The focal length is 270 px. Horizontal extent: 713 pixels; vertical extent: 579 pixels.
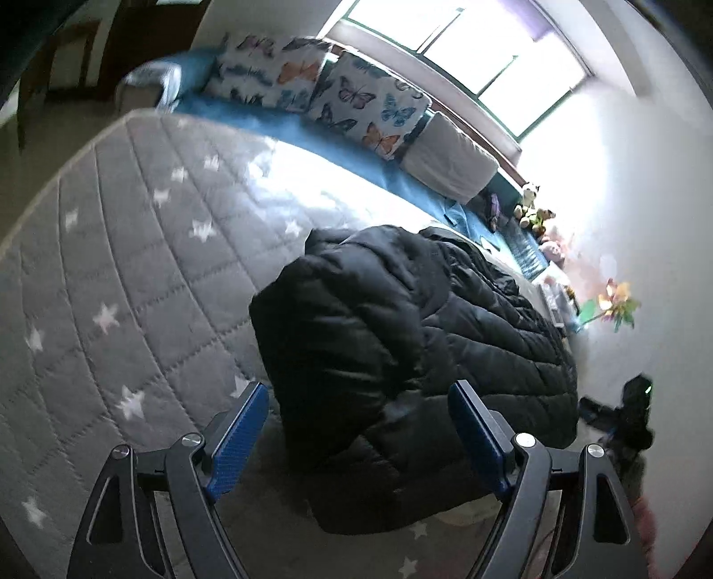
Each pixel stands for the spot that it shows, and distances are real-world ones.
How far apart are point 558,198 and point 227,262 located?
9.763 feet

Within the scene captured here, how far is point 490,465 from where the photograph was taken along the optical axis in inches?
2.66

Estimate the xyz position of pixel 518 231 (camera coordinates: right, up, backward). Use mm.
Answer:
(1484, 709, -2145)

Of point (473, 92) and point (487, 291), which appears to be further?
point (473, 92)

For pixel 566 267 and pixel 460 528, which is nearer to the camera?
pixel 460 528

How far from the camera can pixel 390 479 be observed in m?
0.142

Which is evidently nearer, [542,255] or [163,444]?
[163,444]

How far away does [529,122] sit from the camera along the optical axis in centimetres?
224.5

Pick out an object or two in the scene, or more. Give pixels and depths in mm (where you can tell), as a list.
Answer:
- white pillow [450, 164]: 1716 mm
- pinwheel [614, 307]
- black puffer jacket [401, 356]: 175 mm
- grey star-quilted mattress [133, 267]: 194 mm

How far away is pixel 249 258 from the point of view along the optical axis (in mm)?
277

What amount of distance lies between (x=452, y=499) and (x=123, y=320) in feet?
0.986

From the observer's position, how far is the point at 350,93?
129.6cm

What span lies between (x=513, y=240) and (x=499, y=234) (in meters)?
0.146

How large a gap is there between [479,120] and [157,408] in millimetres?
3107

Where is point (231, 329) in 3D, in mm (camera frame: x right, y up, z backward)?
(-113, -19, -229)

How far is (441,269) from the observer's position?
0.256 metres

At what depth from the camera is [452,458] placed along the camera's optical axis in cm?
16.2

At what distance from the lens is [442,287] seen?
0.245 metres
